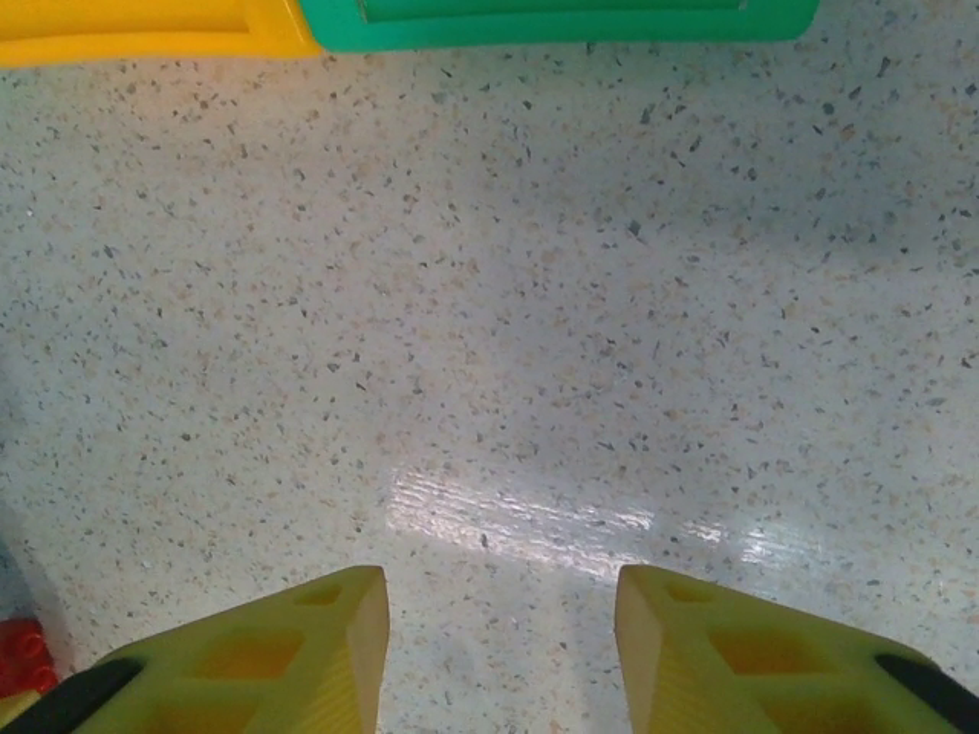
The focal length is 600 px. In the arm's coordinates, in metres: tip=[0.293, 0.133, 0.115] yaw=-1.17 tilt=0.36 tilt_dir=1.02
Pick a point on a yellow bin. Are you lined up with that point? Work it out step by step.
Yellow bin: pixel (42, 31)
Spot straight below the gripper: (567, 425)
Gap right in the image ≈ -0.144 m
Gap up in the image ≈ 0.117 m
Image right, in the arm's axes = (cos(yaw), sin(yaw)) = (cos(-1.17), sin(-1.17)) = (0.390, -0.921)
Image up, in the arm's axes = (-sin(yaw), cos(yaw)) = (0.921, 0.390)
Move = gap right × image right + gap up × image up = -0.144 × (0.390, -0.921) + 0.117 × (0.921, 0.390) = (0.052, 0.178) m
New position = tip + move = (0.293, 0.133) + (0.052, 0.178) = (0.345, 0.311) m
Length of the move = √(0.052² + 0.178²) = 0.185 m
Lined up (within 0.02 m)? 0.185 ≥ 0.02, so no
